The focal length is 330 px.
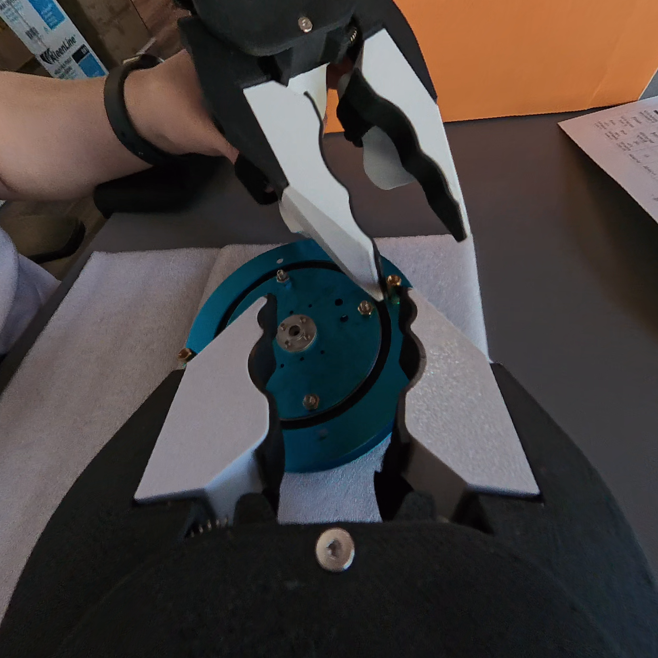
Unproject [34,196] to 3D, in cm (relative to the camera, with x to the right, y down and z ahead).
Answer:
(-26.8, -12.1, 30.6)

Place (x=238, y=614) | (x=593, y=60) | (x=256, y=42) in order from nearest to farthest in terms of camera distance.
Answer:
(x=238, y=614), (x=256, y=42), (x=593, y=60)

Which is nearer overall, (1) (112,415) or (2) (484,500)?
(2) (484,500)

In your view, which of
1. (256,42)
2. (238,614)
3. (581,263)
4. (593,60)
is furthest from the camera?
(593,60)

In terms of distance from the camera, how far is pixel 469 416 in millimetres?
76

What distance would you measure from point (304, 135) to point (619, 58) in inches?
8.95

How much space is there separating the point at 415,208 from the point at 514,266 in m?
0.076

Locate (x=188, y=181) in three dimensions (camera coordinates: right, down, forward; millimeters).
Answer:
(-113, -120, 267)

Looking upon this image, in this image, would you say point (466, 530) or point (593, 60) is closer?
point (466, 530)

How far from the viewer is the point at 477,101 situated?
0.237m

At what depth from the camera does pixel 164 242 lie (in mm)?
258

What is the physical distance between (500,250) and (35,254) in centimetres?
55.8

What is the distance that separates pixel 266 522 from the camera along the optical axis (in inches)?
2.29

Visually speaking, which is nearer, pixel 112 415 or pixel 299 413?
pixel 299 413

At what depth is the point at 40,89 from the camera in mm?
252

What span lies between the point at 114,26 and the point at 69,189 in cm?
310.6

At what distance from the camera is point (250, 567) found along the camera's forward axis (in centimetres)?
4.9

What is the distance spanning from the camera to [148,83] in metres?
0.195

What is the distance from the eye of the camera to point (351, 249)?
14.2cm

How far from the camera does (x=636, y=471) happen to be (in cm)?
12.8

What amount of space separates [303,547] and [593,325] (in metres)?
0.177

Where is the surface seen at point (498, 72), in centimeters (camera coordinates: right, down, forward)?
(11.8, -17.8, 21.7)

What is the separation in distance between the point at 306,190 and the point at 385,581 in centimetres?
13.0
